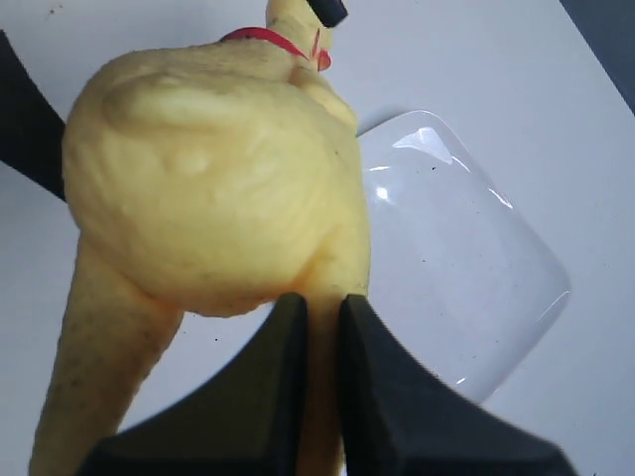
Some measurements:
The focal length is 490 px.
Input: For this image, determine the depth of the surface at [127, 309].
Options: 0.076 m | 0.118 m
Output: 0.118 m
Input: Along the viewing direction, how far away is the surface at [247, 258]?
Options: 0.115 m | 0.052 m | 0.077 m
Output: 0.115 m
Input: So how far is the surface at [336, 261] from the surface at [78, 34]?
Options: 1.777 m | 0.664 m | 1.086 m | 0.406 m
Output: 0.406 m
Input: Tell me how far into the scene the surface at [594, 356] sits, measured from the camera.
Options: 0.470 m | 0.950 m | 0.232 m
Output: 0.470 m
